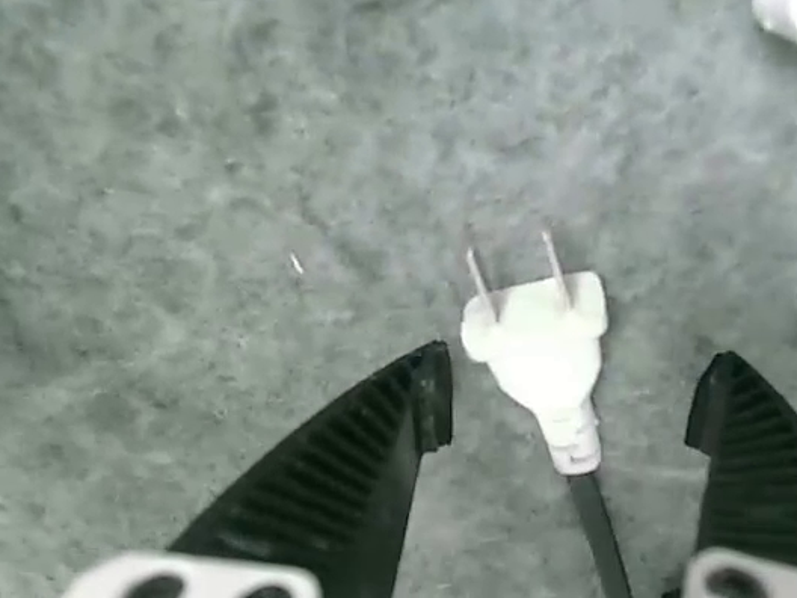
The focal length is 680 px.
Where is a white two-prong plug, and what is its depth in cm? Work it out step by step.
Pixel: (536, 329)
Edge pixels: (467, 349), (600, 355)
Size in the image = sqrt((600 - 467)**2 + (355 - 349)**2) = 133 px
Physical size ~ 2.5 cm
Distance = focal length * physical size / size in the image = 680 * 2.5 / 133 = 12.8 cm
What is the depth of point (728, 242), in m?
0.120
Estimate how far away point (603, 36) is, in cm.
10.8
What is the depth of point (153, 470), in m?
0.160
